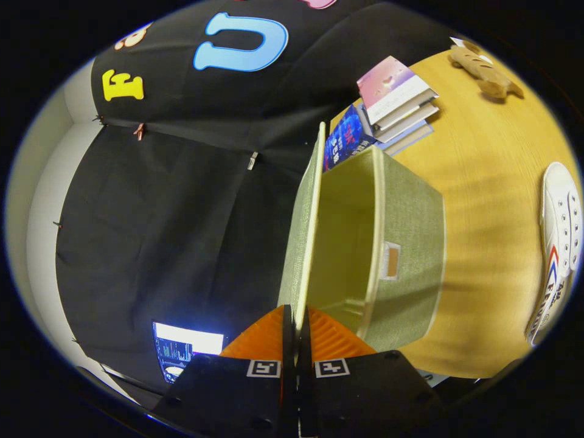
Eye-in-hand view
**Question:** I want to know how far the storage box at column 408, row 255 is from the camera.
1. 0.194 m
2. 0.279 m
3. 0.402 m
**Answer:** 1

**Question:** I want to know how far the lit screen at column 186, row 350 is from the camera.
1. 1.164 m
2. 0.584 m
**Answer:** 2

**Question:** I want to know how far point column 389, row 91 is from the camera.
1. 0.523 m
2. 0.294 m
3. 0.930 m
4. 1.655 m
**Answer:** 2

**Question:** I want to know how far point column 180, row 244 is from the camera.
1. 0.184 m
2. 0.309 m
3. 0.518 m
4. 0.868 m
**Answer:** 4

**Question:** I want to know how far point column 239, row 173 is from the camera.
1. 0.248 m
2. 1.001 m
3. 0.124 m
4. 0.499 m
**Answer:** 2

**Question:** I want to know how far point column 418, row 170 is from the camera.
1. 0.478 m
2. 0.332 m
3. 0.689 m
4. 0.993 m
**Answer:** 2

